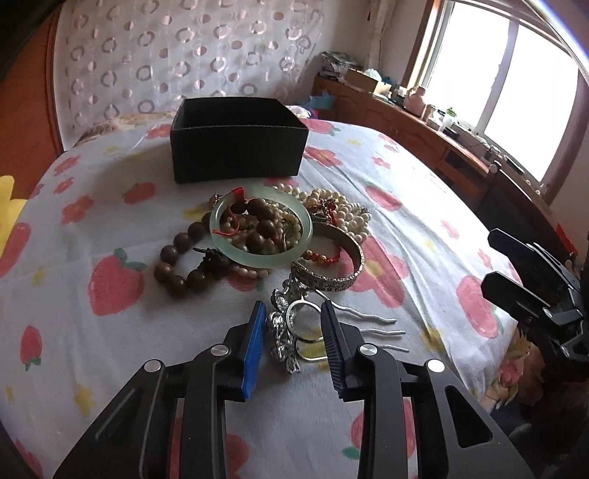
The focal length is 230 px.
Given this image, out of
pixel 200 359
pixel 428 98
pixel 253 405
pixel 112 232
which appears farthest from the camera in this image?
pixel 428 98

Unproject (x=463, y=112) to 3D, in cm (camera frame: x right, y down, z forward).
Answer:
(132.6, -108.6, 114.9)

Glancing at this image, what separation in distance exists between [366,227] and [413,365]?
0.501 ft

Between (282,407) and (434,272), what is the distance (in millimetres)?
177

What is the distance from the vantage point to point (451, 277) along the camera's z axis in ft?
0.62

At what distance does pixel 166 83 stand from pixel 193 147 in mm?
1944

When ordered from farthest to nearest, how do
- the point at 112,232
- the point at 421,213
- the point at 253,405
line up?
the point at 421,213, the point at 112,232, the point at 253,405

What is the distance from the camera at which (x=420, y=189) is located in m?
0.30

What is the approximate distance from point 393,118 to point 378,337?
160.8cm

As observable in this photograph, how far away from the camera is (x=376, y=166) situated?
30.5 centimetres

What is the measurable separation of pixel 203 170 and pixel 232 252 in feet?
0.34

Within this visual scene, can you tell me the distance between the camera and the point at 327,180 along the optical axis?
245 millimetres

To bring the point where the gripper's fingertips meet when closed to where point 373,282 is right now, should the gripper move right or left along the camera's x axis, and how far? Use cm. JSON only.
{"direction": "right", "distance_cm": 6.0}

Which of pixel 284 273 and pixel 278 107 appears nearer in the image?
pixel 284 273

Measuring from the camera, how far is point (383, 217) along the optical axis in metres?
0.22

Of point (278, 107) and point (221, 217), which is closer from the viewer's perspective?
point (221, 217)

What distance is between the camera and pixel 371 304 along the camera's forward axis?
15.1 cm

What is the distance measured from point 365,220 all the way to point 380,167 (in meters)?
0.16

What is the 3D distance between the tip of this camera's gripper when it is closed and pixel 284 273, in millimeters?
31

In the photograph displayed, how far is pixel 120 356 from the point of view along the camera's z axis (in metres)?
0.09

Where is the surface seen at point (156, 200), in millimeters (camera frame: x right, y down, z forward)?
(-124, -45, 174)

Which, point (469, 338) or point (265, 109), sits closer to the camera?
point (469, 338)

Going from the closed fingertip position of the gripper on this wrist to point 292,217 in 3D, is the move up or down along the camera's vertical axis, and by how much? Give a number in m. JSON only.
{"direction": "up", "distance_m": 0.059}

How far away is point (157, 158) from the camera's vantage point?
0.714ft

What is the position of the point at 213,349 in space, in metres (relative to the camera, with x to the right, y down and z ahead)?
(-0.030, 0.036, 0.074)

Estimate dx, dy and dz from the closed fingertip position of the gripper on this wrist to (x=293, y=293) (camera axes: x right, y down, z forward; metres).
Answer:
(0.000, -0.009, 0.003)

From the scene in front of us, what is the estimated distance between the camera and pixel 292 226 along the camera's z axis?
0.17m
